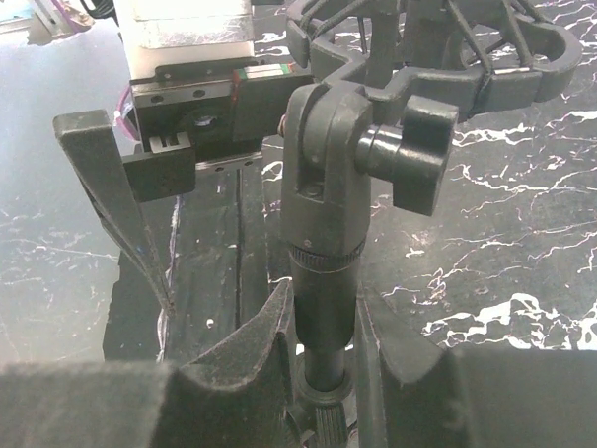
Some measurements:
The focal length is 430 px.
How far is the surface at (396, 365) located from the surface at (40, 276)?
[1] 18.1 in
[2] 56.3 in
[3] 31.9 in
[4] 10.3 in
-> 1
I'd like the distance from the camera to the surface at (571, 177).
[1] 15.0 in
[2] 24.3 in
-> 1
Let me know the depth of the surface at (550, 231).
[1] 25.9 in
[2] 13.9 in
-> 2
